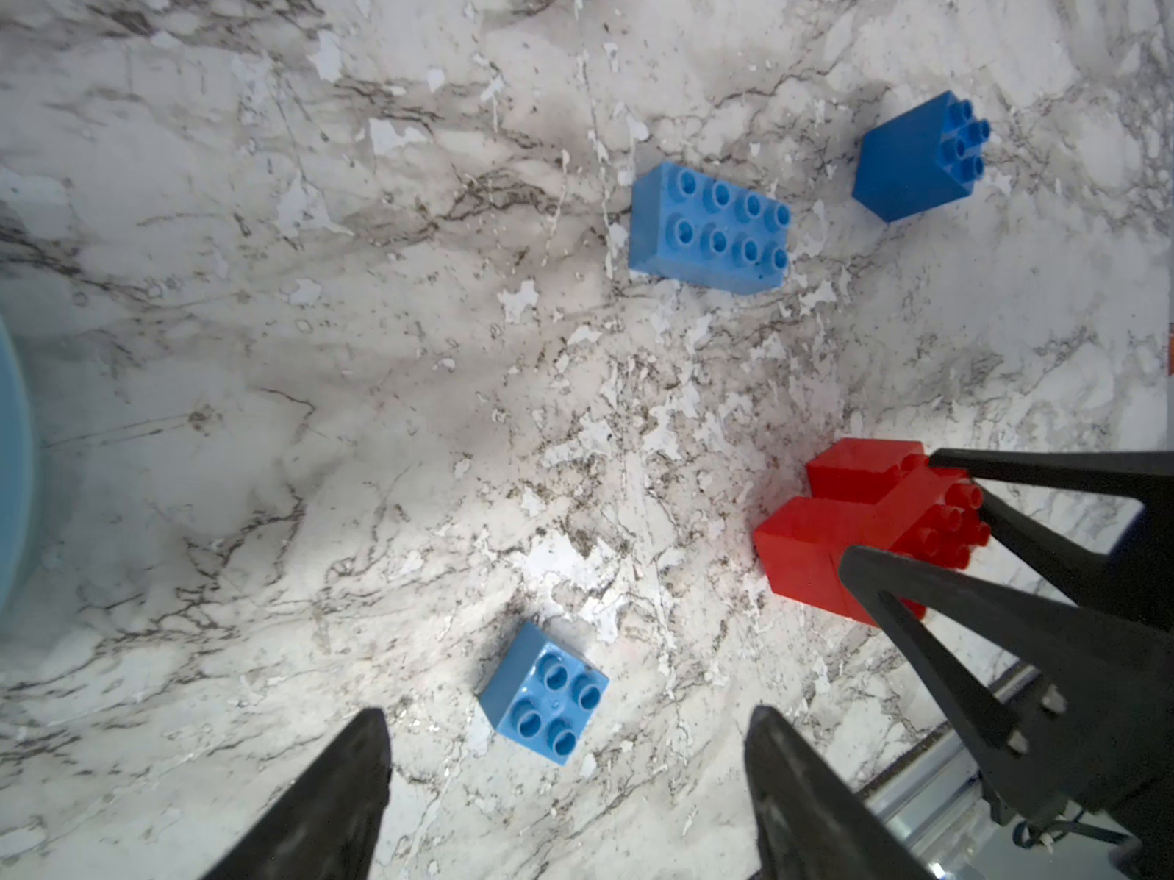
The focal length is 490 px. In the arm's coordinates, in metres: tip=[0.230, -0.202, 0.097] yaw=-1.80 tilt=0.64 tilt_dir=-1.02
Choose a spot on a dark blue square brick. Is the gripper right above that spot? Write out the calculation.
Dark blue square brick: at (540, 700)
Where the gripper would land: (441, 594)
Error right in the image ≈ 0.030 m
Error up in the image ≈ -0.034 m
Image right, in the arm's axes = (cos(yaw), sin(yaw)) = (cos(-1.80), sin(-1.80)) = (-0.227, -0.974)
Image up, in the arm's axes = (-sin(yaw), cos(yaw)) = (0.974, -0.227)
Move = error right × image right + error up × image up = 0.030 × (-0.227, -0.974) + (-0.034) × (0.974, -0.227) = (-0.040, -0.022) m
Target = tip + move = (0.230, -0.202) + (-0.040, -0.022) = (0.190, -0.224) m
Distance to move = √((-0.040)² + (-0.022)²) = 0.046 m
Lined up (within 0.02 m)? 0.046 ≥ 0.02, so no
